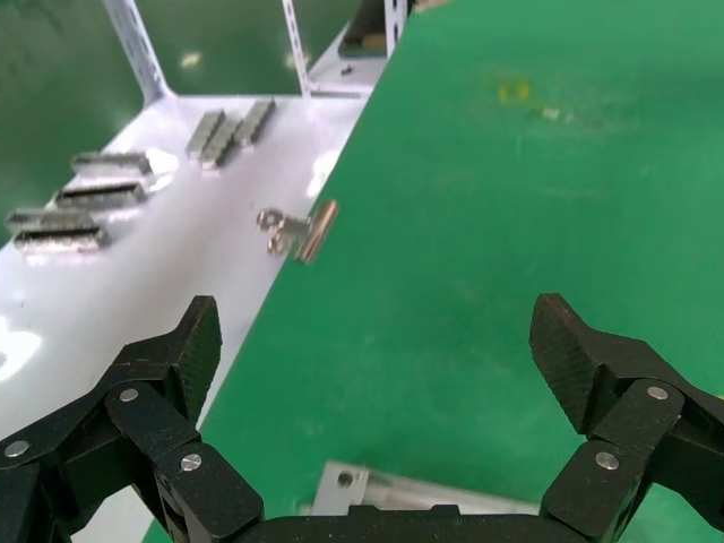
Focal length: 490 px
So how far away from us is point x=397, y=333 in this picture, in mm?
Looks like 330 millimetres.

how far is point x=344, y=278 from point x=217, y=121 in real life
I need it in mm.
Close to 426 millimetres.

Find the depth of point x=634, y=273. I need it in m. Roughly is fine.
Close to 0.34 metres.

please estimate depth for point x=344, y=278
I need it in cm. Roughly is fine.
37 centimetres from the camera.

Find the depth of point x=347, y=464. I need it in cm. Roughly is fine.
Estimated at 27 centimetres.

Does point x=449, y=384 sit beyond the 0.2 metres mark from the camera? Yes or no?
yes

